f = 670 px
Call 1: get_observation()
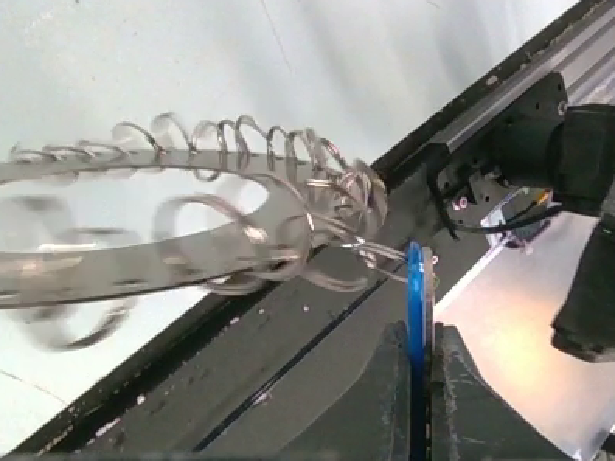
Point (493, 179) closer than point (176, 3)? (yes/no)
no
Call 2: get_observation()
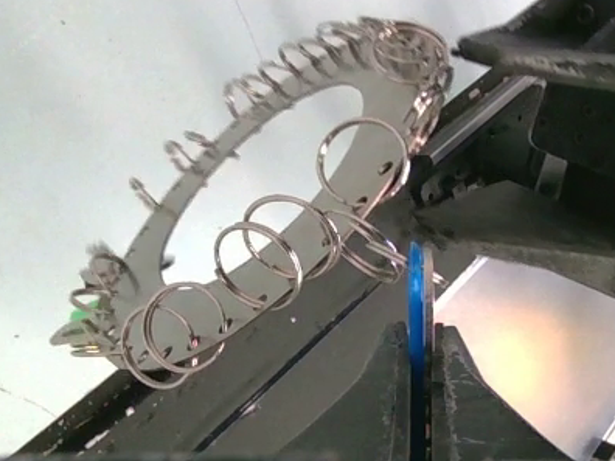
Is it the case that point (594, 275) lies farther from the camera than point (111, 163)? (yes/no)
no
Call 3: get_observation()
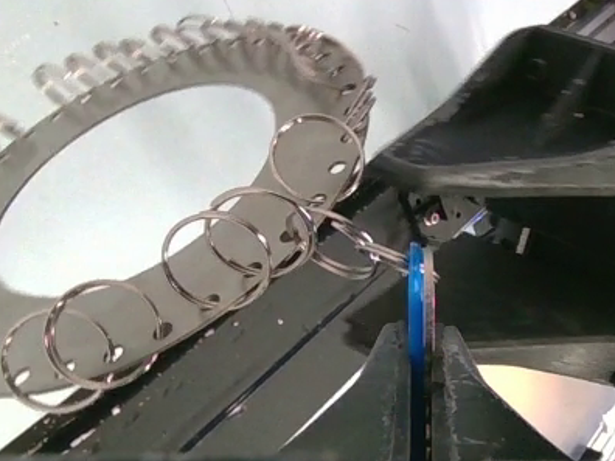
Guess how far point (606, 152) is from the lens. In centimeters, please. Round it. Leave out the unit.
14
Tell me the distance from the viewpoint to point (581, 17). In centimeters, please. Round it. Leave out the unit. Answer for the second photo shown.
21
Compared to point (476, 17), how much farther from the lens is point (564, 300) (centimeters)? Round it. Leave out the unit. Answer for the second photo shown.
14
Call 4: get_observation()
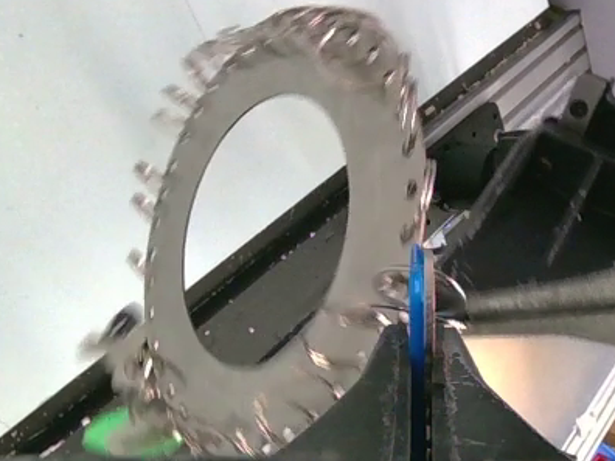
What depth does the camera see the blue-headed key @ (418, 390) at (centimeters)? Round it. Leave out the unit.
10
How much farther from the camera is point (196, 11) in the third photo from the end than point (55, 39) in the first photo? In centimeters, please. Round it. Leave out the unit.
6
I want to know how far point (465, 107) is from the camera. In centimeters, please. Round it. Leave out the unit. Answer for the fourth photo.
66
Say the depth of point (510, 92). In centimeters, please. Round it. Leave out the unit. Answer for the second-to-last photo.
17
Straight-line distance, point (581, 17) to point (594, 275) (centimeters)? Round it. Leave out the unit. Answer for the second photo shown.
8
